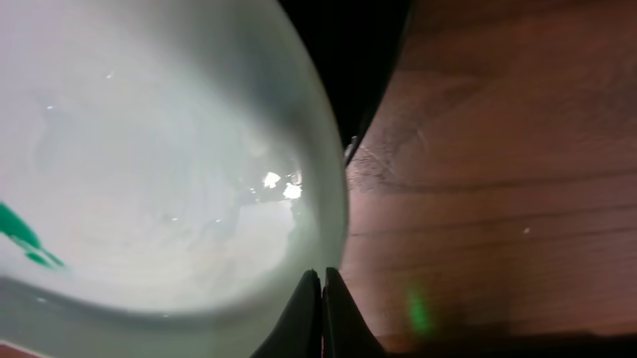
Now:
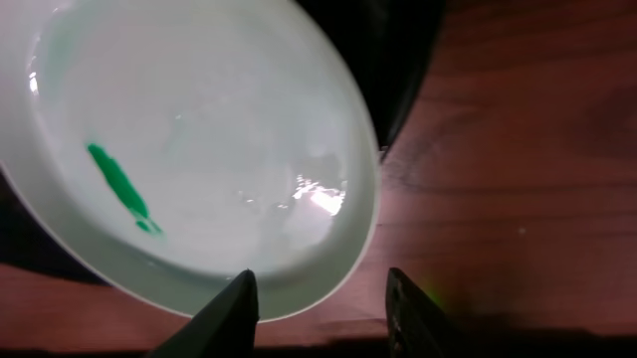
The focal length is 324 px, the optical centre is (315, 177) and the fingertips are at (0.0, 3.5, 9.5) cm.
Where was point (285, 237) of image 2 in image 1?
[228, 260]
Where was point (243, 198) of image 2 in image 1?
[164, 217]
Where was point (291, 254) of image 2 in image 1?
[238, 281]
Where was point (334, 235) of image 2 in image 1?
[294, 252]
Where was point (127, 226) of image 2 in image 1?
[16, 259]
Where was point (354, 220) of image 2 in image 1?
[316, 232]
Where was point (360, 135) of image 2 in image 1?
[313, 116]
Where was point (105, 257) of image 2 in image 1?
out of view
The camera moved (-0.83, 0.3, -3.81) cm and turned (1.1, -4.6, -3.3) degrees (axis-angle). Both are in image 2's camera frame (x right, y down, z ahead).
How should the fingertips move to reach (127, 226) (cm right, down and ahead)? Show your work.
Same point in image 1: (16, 259)
Lens distortion: small
Without the rotation = (16, 259) rotated by (-1.1, 4.6, 3.3) degrees = (56, 244)
Shift in x = 56 - 127 = -71 px
Pixels from centre = 56 - 315 = -259 px
Depth = (focal length · move right - pixels from centre · move ahead) / shift = (324 · (-0.83) - (-259) · (-3.81)) / (-71) = (-268.92 - 986.79) / (-71) = -1255.71 / (-71) = 17.7 cm
Right of the camera = (x - centre x) · depth / focal length = (127 - 315) · 17.7 / 324 = -10.3 cm
Down from the camera = (y - centre y) · depth / focal length = (226 - 177) · 17.7 / 324 = 2.7 cm
Offset = (right, down, depth) - fingertips = (-10.3, 2.7, 17.7) - (0.0, 3.5, 9.5) = (-10.3, -0.8, 8.2) cm
Between the fingers? no
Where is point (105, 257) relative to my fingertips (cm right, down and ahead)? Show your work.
Same point in image 1: out of view, so can't triangulate
Depth by eye ≈ 17.9 cm
Right of the camera ≈ -11.8 cm
Down from the camera ≈ 4.4 cm
Offset = (right, down, depth) - fingertips = (-11.8, 4.4, 17.9) - (0.0, 3.5, 9.5) = (-11.8, 0.9, 8.4) cm
Between the fingers? no
